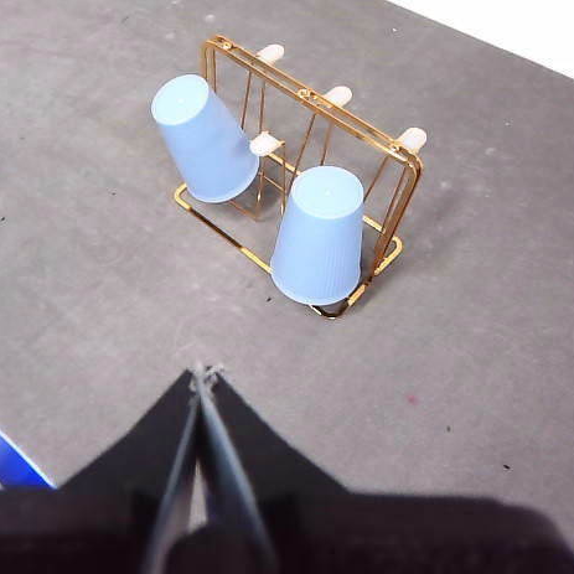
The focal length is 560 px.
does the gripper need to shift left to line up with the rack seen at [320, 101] no
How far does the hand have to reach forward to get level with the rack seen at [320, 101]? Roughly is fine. 13 inches
